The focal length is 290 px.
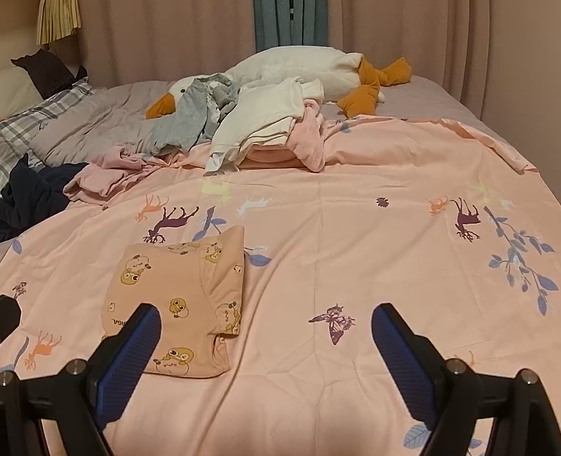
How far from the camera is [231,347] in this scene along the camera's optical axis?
12.58 inches

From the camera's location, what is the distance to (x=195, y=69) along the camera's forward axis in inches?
51.03

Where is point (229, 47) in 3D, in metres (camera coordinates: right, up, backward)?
(-0.245, 0.905, -1.222)

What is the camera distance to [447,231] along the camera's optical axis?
0.47 metres

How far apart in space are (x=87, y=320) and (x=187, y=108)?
24.61 inches

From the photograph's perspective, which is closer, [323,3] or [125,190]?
[125,190]

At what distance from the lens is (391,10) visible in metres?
1.01

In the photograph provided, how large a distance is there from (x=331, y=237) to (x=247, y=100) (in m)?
0.42

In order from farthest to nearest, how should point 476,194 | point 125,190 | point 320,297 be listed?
point 125,190 > point 476,194 > point 320,297

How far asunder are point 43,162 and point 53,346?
2.480 ft

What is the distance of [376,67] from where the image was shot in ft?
3.98

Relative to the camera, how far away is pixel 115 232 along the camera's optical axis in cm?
50.8

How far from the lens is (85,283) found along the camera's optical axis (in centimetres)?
40.3

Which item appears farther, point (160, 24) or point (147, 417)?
point (160, 24)

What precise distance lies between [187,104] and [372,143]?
526 mm

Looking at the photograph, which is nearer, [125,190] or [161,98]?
[125,190]

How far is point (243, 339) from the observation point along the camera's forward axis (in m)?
0.33

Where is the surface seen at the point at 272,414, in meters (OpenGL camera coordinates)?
(-0.007, -0.193, -0.254)

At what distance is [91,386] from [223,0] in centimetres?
154.4

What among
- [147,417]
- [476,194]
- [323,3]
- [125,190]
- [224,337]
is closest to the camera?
[147,417]

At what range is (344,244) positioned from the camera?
46.0cm

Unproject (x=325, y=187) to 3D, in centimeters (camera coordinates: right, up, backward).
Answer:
(9.3, 8.3, -58.5)

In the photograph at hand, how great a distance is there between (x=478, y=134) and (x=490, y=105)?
0.93 meters
